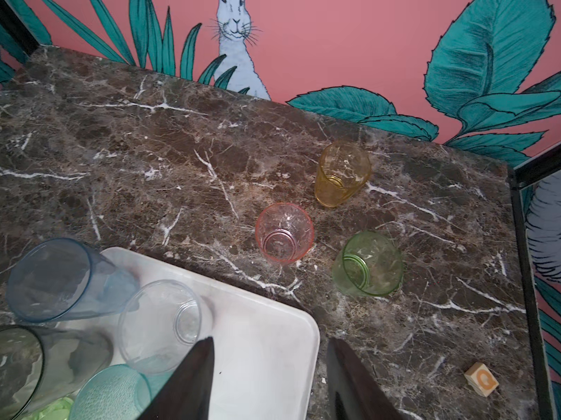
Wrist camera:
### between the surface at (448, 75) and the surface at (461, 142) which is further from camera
The surface at (461, 142).

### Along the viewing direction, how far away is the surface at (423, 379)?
36.2 centimetres.

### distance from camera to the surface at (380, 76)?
46.7 centimetres.

